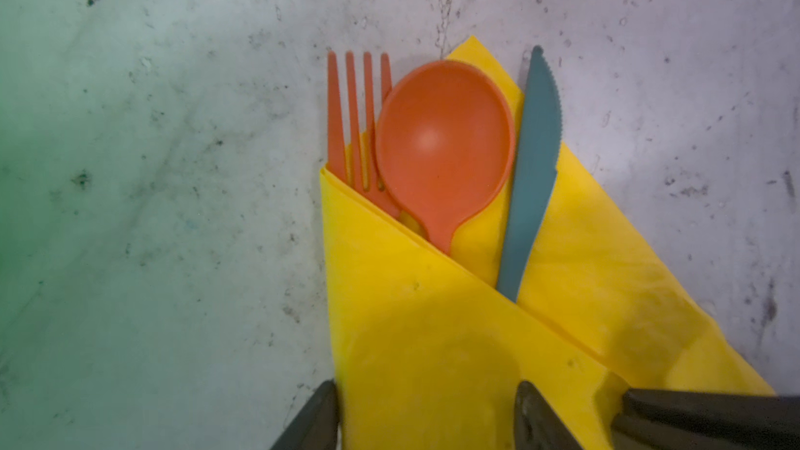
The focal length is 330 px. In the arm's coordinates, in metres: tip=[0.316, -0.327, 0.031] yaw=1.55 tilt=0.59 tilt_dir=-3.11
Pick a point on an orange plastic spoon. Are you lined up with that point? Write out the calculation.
Orange plastic spoon: at (443, 140)
Going straight down, the gripper lands at: (426, 404)
Error right in the image ≈ 0.006 m
Error up in the image ≈ 0.071 m
Image right, in the arm's axes = (cos(yaw), sin(yaw)) = (cos(1.55), sin(1.55)) = (0.021, 1.000)
Image up, in the arm's axes = (-sin(yaw), cos(yaw)) = (-1.000, 0.021)
Move = error right × image right + error up × image up = 0.006 × (0.021, 1.000) + 0.071 × (-1.000, 0.021) = (-0.071, 0.007) m
Target = tip + move = (0.316, -0.327) + (-0.071, 0.007) = (0.245, -0.320) m
Length of the move = √((-0.071)² + 0.007²) = 0.071 m
Lined up (within 0.02 m)? 0.071 ≥ 0.02, so no
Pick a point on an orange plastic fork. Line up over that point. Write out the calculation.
Orange plastic fork: at (337, 132)
Going straight down, the gripper lands at: (426, 404)
Error right in the image ≈ -0.029 m
Error up in the image ≈ 0.076 m
Image right, in the arm's axes = (cos(yaw), sin(yaw)) = (cos(1.55), sin(1.55)) = (0.021, 1.000)
Image up, in the arm's axes = (-sin(yaw), cos(yaw)) = (-1.000, 0.021)
Move = error right × image right + error up × image up = -0.029 × (0.021, 1.000) + 0.076 × (-1.000, 0.021) = (-0.077, -0.027) m
Target = tip + move = (0.316, -0.327) + (-0.077, -0.027) = (0.239, -0.354) m
Length of the move = √((-0.077)² + (-0.027)²) = 0.082 m
Lined up to begin with (within 0.02 m)? 0.082 ≥ 0.02, so no
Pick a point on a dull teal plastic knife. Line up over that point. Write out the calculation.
Dull teal plastic knife: at (532, 170)
Going straight down, the gripper lands at: (426, 404)
Error right in the image ≈ 0.035 m
Error up in the image ≈ 0.065 m
Image right, in the arm's axes = (cos(yaw), sin(yaw)) = (cos(1.55), sin(1.55)) = (0.021, 1.000)
Image up, in the arm's axes = (-sin(yaw), cos(yaw)) = (-1.000, 0.021)
Move = error right × image right + error up × image up = 0.035 × (0.021, 1.000) + 0.065 × (-1.000, 0.021) = (-0.064, 0.036) m
Target = tip + move = (0.316, -0.327) + (-0.064, 0.036) = (0.252, -0.291) m
Length of the move = √((-0.064)² + 0.036²) = 0.073 m
Lined up to begin with (within 0.02 m)? 0.073 ≥ 0.02, so no
